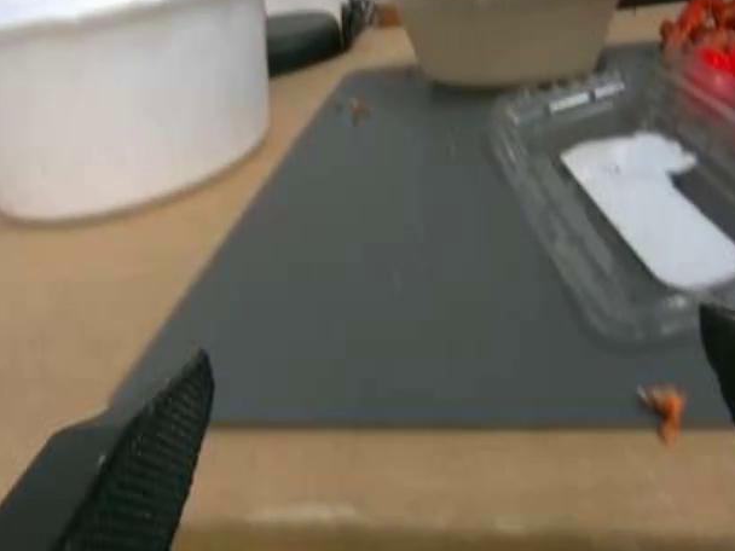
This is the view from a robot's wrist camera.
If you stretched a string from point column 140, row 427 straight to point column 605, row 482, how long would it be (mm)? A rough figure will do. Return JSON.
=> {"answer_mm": 122}
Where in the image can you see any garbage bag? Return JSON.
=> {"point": null}
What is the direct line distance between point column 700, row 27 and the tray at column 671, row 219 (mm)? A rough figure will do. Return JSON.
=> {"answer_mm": 200}
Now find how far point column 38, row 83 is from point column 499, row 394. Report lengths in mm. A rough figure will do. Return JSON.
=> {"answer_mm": 269}
